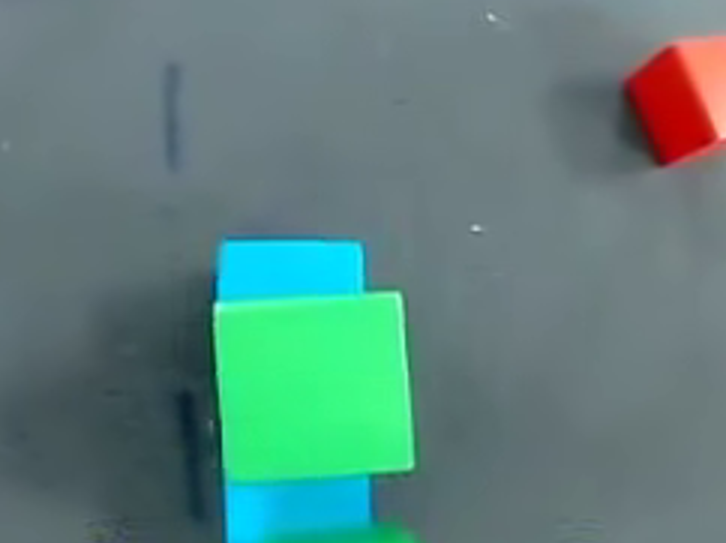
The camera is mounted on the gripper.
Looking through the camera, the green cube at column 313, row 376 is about 0.099 m away.
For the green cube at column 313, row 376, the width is 0.029 m.
